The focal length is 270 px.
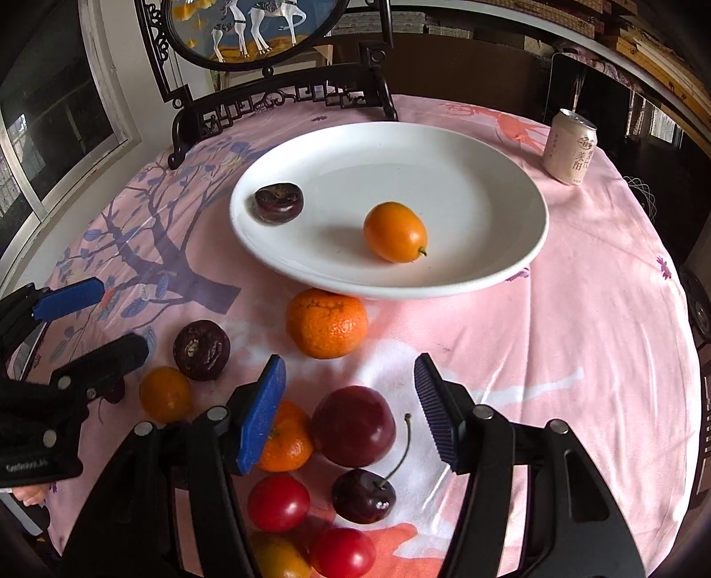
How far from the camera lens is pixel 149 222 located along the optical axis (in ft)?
0.892

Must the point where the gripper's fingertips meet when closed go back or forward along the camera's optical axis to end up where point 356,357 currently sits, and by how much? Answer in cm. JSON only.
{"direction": "forward", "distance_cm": 2.6}

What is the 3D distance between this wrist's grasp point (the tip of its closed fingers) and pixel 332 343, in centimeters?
1.6

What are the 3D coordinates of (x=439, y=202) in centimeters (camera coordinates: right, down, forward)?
(7.7, -7.7, 22.2)

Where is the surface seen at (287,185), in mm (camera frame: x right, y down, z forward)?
(-53, -87, 210)

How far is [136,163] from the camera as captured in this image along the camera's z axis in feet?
2.817

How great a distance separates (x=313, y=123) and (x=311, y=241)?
0.941 ft

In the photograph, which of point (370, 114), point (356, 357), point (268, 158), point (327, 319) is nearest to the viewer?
point (327, 319)

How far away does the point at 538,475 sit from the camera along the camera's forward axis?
48mm

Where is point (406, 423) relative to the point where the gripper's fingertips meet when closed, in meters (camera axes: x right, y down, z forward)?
(0.028, 0.033, 0.001)

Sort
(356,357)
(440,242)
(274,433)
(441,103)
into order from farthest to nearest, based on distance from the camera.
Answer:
(441,103) > (440,242) > (356,357) > (274,433)

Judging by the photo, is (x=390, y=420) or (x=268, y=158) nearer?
(x=390, y=420)

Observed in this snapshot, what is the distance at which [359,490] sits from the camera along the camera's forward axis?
9.5 cm

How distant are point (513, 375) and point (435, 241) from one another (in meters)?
0.111

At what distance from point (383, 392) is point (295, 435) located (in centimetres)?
5.4

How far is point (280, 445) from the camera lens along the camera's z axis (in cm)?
10.6

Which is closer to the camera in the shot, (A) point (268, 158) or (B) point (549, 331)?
(B) point (549, 331)

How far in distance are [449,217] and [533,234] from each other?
7.3 centimetres

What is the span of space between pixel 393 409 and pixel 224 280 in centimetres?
15.3

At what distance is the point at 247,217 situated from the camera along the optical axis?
19.8 centimetres

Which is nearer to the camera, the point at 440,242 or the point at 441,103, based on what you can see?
the point at 440,242

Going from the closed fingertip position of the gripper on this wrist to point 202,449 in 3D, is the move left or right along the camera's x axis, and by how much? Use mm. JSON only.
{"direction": "left", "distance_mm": 42}

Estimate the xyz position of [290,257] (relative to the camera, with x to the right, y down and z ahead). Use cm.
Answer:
(-4.3, -2.3, 18.6)

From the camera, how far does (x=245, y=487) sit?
0.113 meters

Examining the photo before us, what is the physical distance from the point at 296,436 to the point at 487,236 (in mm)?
190

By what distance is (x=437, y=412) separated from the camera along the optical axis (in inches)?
3.28

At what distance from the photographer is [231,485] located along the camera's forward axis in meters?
0.050
